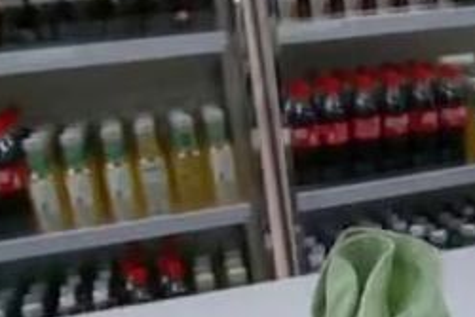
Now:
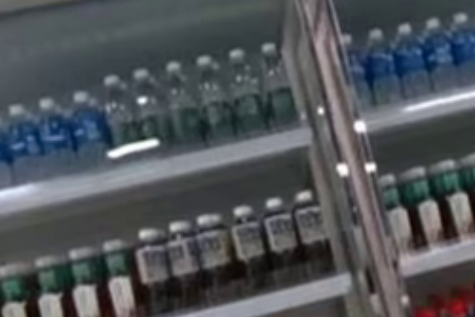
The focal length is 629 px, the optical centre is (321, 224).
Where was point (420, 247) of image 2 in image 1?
[303, 16]
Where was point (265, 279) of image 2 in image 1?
[134, 23]
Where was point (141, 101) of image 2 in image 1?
out of view
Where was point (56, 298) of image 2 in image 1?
out of view
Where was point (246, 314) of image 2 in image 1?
[108, 56]
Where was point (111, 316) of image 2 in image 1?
out of view
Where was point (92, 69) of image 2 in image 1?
out of view
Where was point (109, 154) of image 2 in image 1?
out of view
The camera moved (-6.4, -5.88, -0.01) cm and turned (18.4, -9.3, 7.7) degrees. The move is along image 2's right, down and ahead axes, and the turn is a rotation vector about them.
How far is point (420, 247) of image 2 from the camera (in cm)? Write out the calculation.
Match in image 1: (303, 16)
Lens distortion: small
With the camera's turn undone = (303, 16) rotated by (-18.4, 9.3, -7.7) degrees = (391, 222)
Disparity in x = 391 - 420 = -29 px
Pixels from centre = 391 - 321 = 70 px
Depth = (focal length * move right - pixels from centre * move ahead) / disparity = (629 * (-6.4) - 70 * (-0.01)) / (-29) = (-4025.6 - (-0.7)) / (-29) = -4024.9 / (-29) = 138.8 cm
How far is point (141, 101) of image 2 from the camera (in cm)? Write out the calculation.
Match in image 1: out of view, so can't triangulate
Depth by eye ~ 138.4 cm
